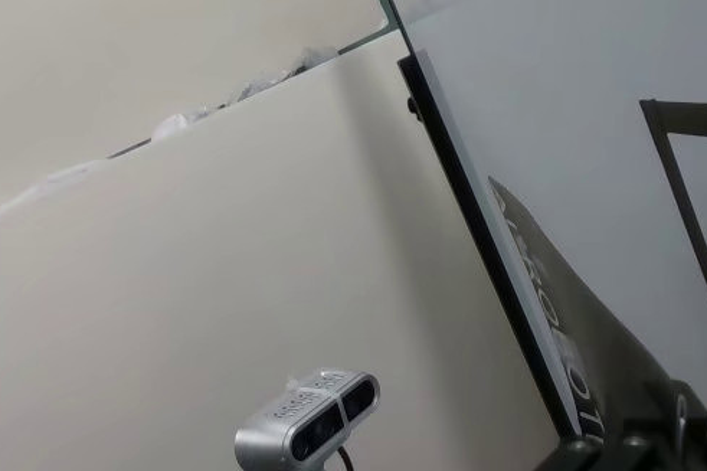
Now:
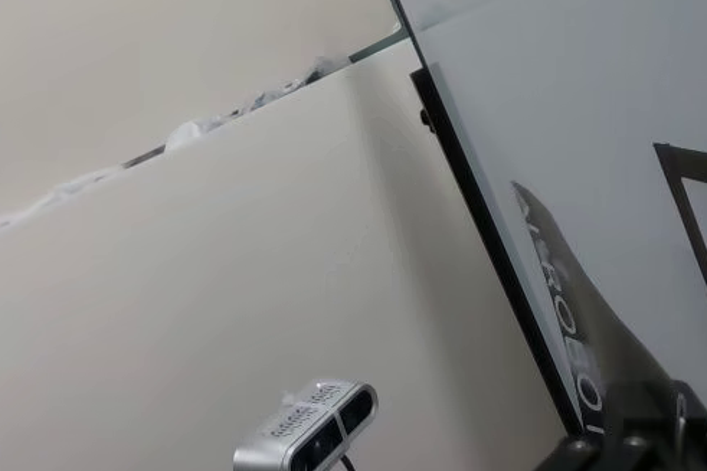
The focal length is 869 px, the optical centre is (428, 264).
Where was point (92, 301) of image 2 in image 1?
[77, 292]
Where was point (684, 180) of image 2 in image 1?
[671, 137]
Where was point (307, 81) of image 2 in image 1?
[294, 72]
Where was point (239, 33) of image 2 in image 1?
[227, 26]
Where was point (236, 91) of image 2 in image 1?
[224, 84]
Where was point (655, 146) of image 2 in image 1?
[641, 103]
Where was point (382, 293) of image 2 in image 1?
[369, 285]
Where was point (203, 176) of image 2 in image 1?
[190, 166]
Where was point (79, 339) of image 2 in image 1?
[63, 330]
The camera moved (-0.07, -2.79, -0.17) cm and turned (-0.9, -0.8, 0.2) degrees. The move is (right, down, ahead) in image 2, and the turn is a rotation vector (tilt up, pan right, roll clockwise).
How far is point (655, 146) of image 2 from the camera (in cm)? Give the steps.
In image 1: (641, 103)
Lens distortion: small
Without the rotation = (641, 103) rotated by (0.9, 0.8, -0.2) degrees = (654, 87)
Parallax in y = 87 - 146 = -59 px
Pixels from centre = 87 - 264 = -177 px
Depth = (focal length × move down - pixels from centre × move ahead) / parallax = (869 × (-2.79) - (-177) × (-0.17)) / (-59) = (-2424.51 - 30.09) / (-59) = -2454.6 / (-59) = 41.6 cm
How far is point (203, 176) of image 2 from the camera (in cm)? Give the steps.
In image 1: (190, 166)
Lens distortion: small
Without the rotation = (190, 166) rotated by (0.9, 0.8, -0.2) degrees = (202, 153)
Parallax in y = 153 - 176 = -23 px
Pixels from centre = 153 - 264 = -111 px
Depth = (focal length × move down - pixels from centre × move ahead) / parallax = (869 × (-2.79) - (-111) × (-0.17)) / (-23) = (-2424.51 - 18.87) / (-23) = -2443.38 / (-23) = 106.2 cm
